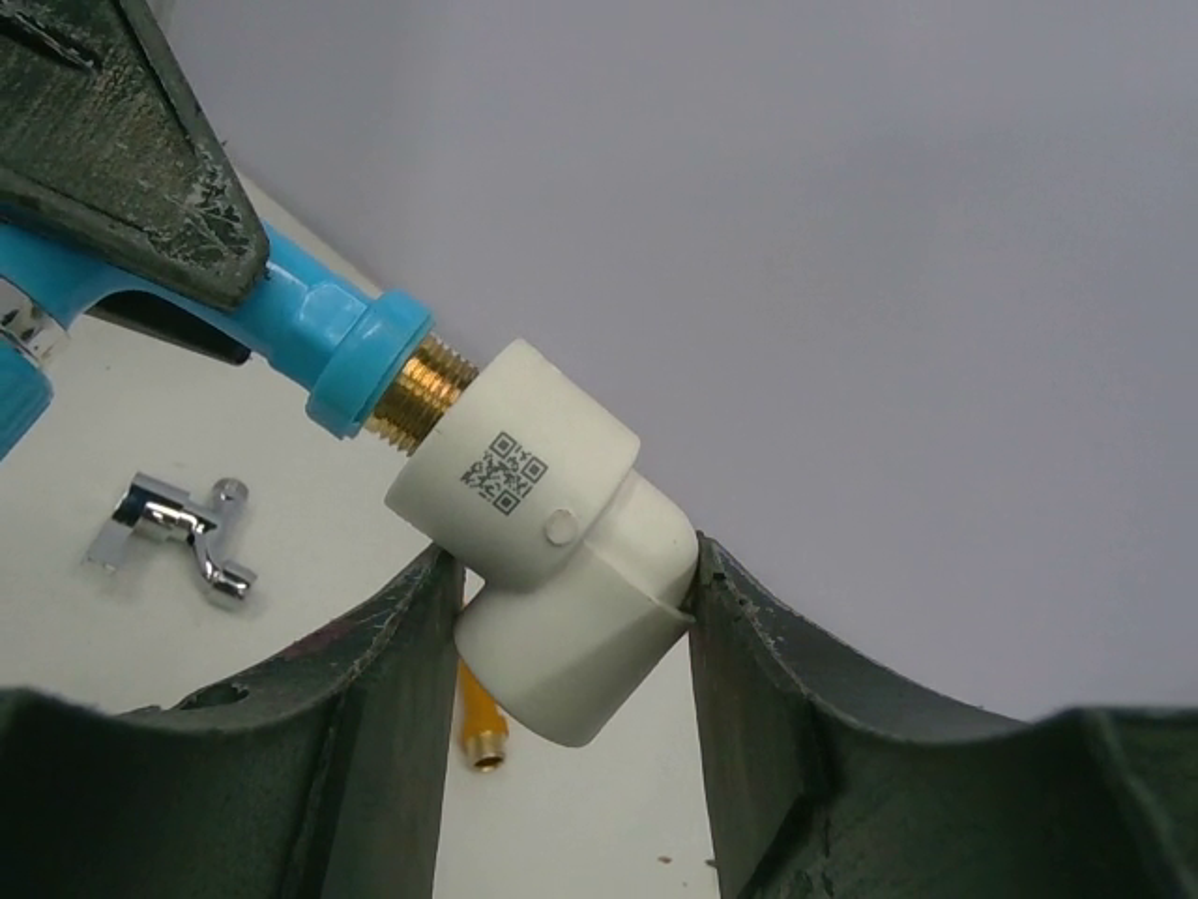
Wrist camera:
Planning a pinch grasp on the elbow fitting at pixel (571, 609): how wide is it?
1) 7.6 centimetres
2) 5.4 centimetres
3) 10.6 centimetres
2
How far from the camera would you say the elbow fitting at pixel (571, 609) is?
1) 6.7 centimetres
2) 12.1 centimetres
2
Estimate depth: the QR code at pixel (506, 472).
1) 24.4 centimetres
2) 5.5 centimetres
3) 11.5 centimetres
3
